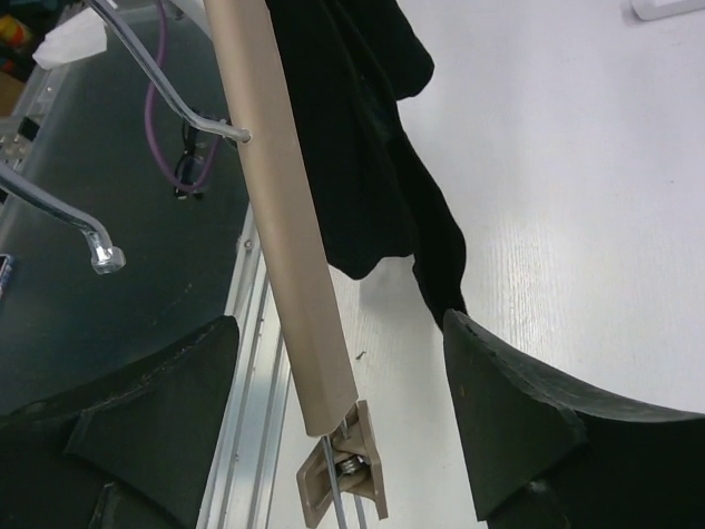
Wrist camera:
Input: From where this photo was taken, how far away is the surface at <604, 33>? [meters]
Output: Estimated at 0.513 m.
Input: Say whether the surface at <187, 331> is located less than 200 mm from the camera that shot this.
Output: No.
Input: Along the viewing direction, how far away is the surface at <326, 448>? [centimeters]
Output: Roughly 15.2 cm from the viewpoint.
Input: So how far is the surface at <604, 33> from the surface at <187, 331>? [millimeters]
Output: Estimated: 596 mm.
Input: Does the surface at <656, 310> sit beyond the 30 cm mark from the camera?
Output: Yes.
